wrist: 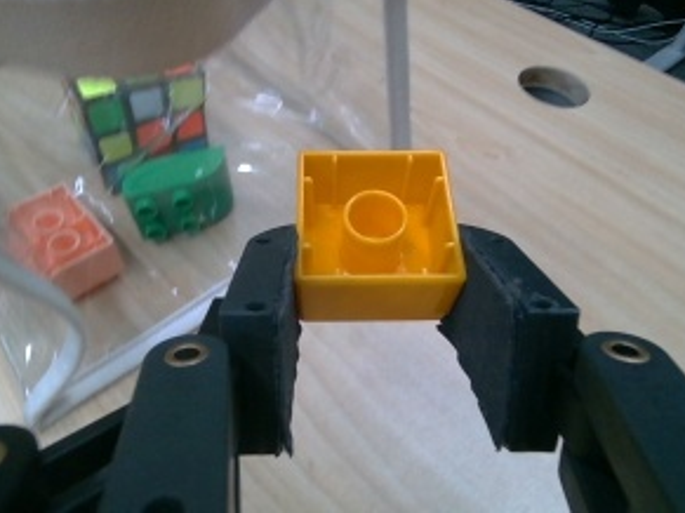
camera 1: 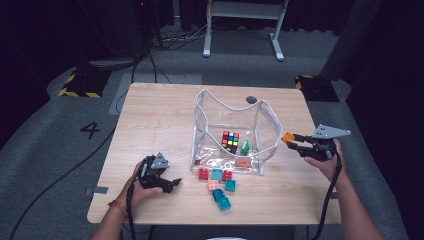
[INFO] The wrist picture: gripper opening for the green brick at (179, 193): 5 centimeters
